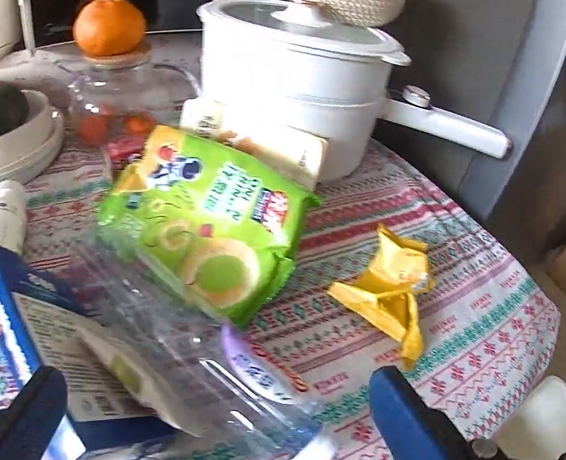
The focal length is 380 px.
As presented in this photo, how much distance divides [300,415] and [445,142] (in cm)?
54.9

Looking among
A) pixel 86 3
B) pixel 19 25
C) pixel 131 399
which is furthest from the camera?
pixel 19 25

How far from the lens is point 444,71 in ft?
1.835

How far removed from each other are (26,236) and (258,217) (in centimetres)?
22.9

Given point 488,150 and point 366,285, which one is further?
point 488,150

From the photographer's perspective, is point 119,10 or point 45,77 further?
point 45,77

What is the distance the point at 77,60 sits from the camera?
1.464 ft

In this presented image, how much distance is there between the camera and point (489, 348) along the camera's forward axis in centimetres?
32.1

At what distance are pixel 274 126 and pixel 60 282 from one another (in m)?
0.243

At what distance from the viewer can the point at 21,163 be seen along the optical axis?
0.329 m

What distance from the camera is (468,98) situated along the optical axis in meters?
0.533

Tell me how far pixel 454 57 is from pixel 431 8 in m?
0.101

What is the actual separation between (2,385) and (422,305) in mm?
372

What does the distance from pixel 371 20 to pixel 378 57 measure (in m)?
0.117

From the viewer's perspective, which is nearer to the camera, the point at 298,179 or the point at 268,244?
the point at 268,244

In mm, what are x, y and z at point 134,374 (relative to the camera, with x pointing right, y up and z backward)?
(-78, -77, -180)

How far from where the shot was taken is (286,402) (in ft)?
0.638

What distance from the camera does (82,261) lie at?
0.303 meters

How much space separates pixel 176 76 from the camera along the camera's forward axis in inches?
16.20

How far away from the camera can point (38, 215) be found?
0.331 metres

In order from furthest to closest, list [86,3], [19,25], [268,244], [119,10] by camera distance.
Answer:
1. [19,25]
2. [86,3]
3. [119,10]
4. [268,244]

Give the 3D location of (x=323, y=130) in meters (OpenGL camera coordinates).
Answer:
(0.043, 0.102, -0.379)

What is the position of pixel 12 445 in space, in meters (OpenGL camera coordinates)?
(-0.060, -0.049, -0.059)
